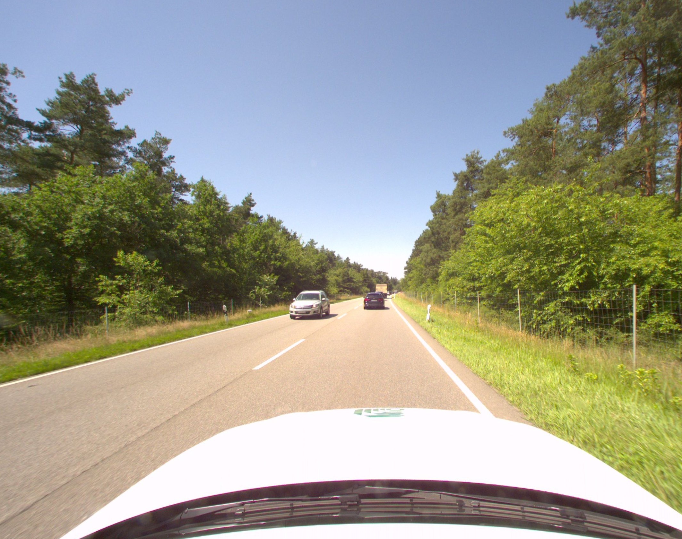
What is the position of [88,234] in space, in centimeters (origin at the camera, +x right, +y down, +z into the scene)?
(-1327, -174, 1837)

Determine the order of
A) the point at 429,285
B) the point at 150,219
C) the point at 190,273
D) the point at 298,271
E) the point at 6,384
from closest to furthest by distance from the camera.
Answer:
the point at 6,384 < the point at 150,219 < the point at 190,273 < the point at 298,271 < the point at 429,285

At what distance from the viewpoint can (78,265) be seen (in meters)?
18.6

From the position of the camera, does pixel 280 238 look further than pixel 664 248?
Yes

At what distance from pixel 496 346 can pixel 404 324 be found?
6.92m

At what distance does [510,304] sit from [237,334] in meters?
15.4

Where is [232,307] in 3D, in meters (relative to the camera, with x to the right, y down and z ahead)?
(-9.04, 3.31, 27.66)

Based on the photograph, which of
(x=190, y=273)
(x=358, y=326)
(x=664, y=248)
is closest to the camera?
(x=664, y=248)

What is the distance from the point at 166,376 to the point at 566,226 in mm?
16482

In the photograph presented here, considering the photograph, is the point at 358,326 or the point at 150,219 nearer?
the point at 358,326

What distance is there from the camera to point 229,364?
682 centimetres

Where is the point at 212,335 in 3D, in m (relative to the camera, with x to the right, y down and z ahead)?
(-4.55, 2.41, 11.72)

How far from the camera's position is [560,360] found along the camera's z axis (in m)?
5.75

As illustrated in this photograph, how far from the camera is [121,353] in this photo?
8838mm

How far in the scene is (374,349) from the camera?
809 centimetres

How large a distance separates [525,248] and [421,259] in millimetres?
42050

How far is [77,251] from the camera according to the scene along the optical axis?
2295cm

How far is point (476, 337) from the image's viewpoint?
8914 millimetres

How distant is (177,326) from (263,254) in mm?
23048

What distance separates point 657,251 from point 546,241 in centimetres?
369

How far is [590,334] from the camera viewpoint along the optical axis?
10.4 meters

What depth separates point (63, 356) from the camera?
8.78 meters

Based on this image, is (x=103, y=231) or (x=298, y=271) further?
(x=298, y=271)
